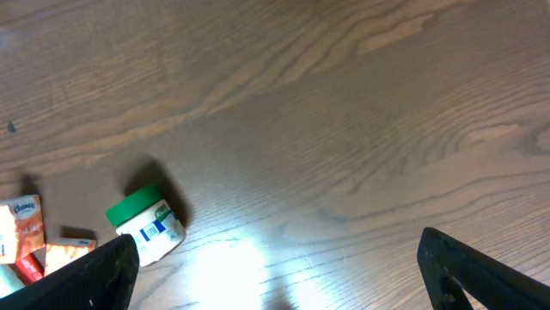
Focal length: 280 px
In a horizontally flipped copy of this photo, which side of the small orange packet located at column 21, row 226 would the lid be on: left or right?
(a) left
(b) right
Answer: (a)
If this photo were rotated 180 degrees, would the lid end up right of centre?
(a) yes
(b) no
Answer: (a)
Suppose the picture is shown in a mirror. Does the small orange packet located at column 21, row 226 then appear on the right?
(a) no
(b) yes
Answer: (b)
